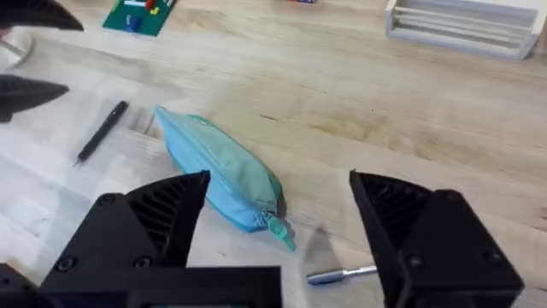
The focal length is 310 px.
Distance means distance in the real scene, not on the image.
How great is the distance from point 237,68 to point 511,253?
1.508 feet

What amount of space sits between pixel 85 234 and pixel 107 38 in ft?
2.26

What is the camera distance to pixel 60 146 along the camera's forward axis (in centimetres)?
59.9

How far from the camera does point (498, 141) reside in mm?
383

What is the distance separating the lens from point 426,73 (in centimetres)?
44.1

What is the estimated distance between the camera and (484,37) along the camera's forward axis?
0.42 metres

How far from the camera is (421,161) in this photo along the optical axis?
400 mm

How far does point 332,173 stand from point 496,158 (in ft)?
0.65

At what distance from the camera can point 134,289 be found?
0.309 feet

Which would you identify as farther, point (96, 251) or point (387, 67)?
point (387, 67)

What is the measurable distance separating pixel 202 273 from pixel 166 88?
1.739ft

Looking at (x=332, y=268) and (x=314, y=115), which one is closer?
(x=332, y=268)

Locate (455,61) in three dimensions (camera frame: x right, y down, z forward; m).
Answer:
(0.248, -0.124, 0.436)

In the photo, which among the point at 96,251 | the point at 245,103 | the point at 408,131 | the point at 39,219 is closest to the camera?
the point at 96,251

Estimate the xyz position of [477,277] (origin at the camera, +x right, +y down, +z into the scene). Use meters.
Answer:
(0.063, 0.041, 0.099)

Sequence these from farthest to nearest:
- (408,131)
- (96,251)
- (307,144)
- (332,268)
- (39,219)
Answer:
(39,219)
(307,144)
(408,131)
(332,268)
(96,251)

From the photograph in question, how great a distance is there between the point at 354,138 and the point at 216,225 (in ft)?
0.76

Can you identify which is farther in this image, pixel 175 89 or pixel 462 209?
pixel 175 89

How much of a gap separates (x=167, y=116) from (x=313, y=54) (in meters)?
0.25

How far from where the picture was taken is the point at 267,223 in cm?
38.8

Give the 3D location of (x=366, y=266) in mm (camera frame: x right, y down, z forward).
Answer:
(106, 140, 374)

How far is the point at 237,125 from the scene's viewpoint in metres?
0.50

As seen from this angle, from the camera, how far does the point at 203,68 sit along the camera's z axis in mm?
565
